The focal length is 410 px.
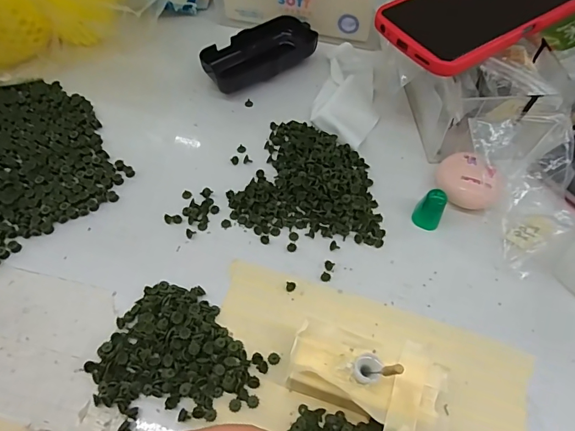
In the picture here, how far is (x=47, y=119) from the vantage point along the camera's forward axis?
35.5 centimetres

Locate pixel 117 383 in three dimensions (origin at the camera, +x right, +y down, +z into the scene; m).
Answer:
(-0.102, 0.101, 0.247)

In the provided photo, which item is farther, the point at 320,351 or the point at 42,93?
the point at 42,93

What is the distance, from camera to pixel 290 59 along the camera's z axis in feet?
1.282

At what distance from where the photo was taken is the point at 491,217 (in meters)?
0.304

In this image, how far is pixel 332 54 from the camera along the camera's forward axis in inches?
15.90

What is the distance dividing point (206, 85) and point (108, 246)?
0.611ft

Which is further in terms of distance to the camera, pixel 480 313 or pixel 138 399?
pixel 480 313

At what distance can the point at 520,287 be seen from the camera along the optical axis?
0.286 meters

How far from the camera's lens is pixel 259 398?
0.248 m

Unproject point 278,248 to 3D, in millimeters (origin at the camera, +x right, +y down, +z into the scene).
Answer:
(-7, 24, 302)

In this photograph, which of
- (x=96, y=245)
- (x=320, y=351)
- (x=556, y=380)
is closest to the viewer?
(x=320, y=351)

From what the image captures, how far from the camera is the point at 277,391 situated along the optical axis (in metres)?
0.251

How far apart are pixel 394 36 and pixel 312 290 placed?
196mm

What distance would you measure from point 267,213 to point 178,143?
0.105 m

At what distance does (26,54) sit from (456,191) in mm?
400

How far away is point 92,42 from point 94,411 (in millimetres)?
339

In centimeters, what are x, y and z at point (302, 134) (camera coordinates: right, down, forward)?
(1.2, -6.7, 34.3)

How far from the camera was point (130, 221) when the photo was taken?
0.309 meters

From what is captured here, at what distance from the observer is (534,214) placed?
0.315 meters

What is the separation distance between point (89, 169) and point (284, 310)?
192 mm

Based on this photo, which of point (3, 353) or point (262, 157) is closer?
point (3, 353)

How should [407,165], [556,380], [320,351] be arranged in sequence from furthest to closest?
[407,165], [556,380], [320,351]
